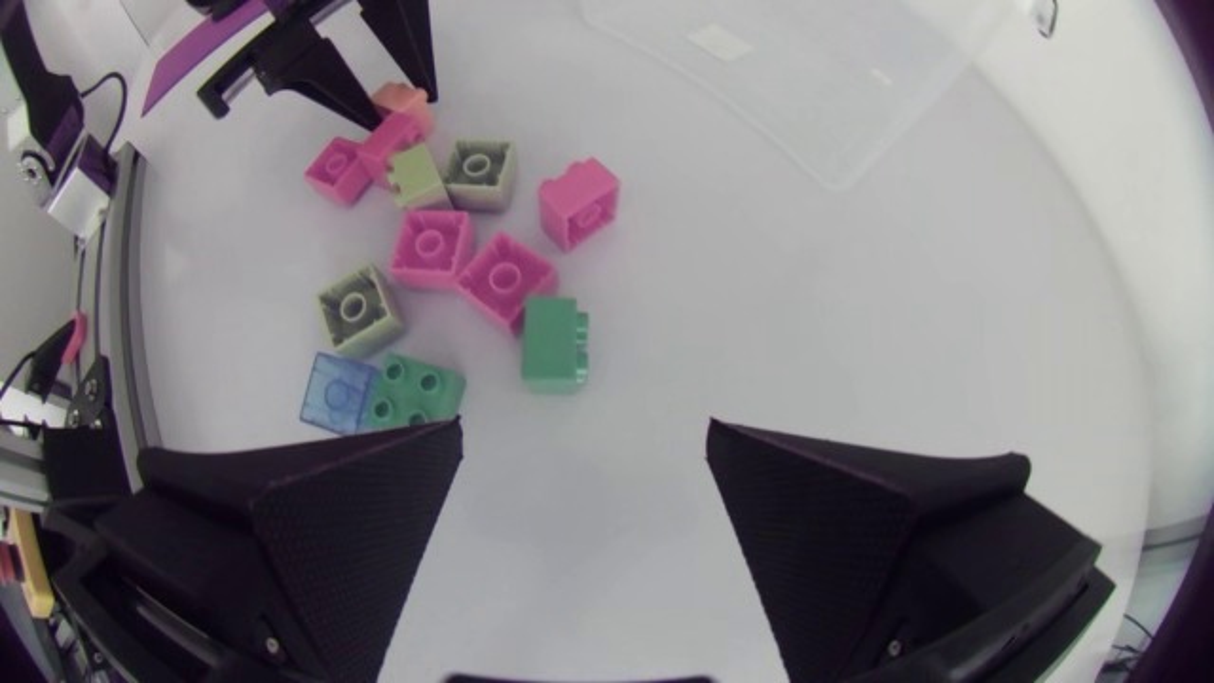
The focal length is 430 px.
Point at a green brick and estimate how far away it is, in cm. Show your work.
Position in the image: (554, 342)
Opposite edges: (522, 345), (587, 345)
Size in the image = 587 − 522 = 65 px
Actual size ≈ 2.4 cm
Distance from the camera = focal length × actual size ÷ size in the image = 430 × 2.4 ÷ 65 = 15.9 cm
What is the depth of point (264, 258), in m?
0.200
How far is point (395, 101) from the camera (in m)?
0.199
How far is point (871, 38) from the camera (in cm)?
29.7
